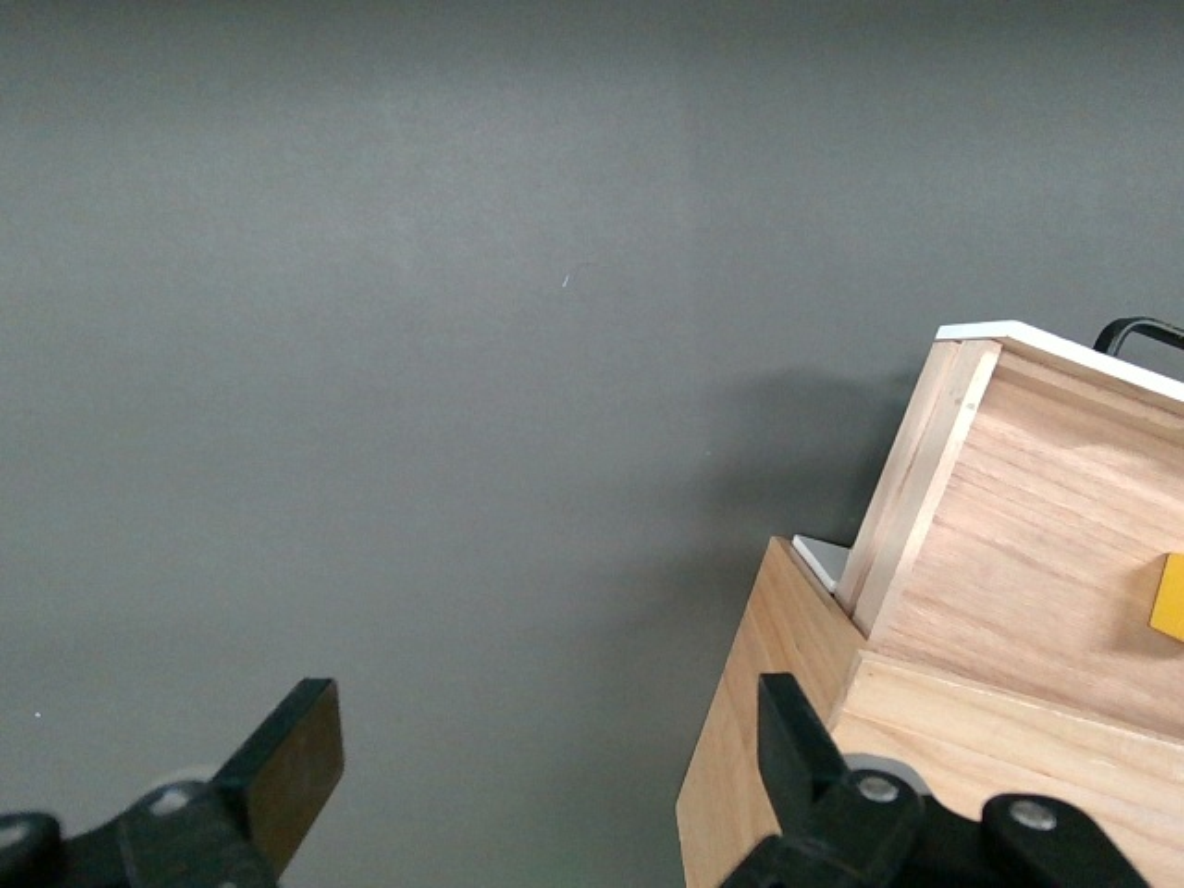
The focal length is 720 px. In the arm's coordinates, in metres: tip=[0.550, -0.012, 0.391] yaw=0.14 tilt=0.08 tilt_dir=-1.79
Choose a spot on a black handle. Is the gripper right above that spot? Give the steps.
Black handle: at (1116, 333)
Spot straight below the gripper: (599, 447)
Error right in the picture ≈ 0.293 m
Error up in the picture ≈ 0.083 m
Picture right, in the arm's axes = (cos(yaw), sin(yaw)) = (cos(0.14), sin(0.14)) = (0.990, 0.140)
Picture up, in the arm's axes = (-sin(yaw), cos(yaw)) = (-0.140, 0.990)
Move = error right × picture right + error up × picture up = 0.293 × (0.990, 0.140) + 0.083 × (-0.140, 0.990) = (0.278, 0.123) m
Goal = tip + move = (0.550, -0.012) + (0.278, 0.123) = (0.828, 0.111) m
Length of the move = √(0.278² + 0.123²) = 0.304 m
Lined up (within 0.02 m)? 0.304 ≥ 0.02, so no
